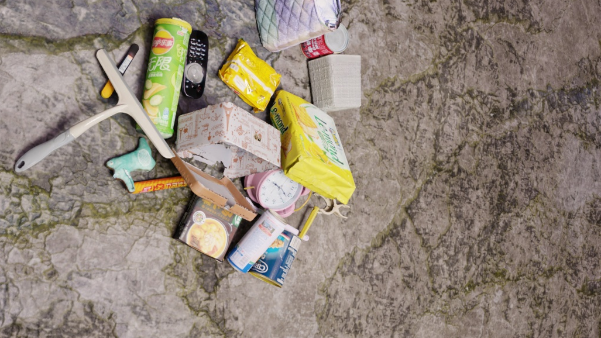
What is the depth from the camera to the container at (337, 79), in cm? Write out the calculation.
Opposite edges: (334, 54), (334, 111)
Actual size across the line of sight ~ 12.6 cm
Apparent size = 111 - 54 = 57 px
Focal length ~ 540 px
Distance = focal length * actual size / apparent size = 540 * 12.6 / 57 = 119.4 cm
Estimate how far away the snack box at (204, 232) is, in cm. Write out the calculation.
Opposite edges: (183, 214), (232, 238)
Actual size across the line of sight ~ 11.0 cm
Apparent size = sqrt((232 - 183)**2 + (238 - 214)**2) = 55 px
Distance = focal length * actual size / apparent size = 540 * 11.0 / 55 = 108.0 cm
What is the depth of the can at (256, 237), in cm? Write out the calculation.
Opposite edges: (278, 216), (233, 267)
Actual size across the line of sight ~ 13.7 cm
Apparent size = sqrt((278 - 233)**2 + (267 - 216)**2) = 68 px
Distance = focal length * actual size / apparent size = 540 * 13.7 / 68 = 108.8 cm
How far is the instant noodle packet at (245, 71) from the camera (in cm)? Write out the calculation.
Opposite edges: (228, 56), (271, 96)
Actual size across the line of sight ~ 12.1 cm
Apparent size = sqrt((271 - 228)**2 + (96 - 56)**2) = 59 px
Distance = focal length * actual size / apparent size = 540 * 12.1 / 59 = 110.7 cm
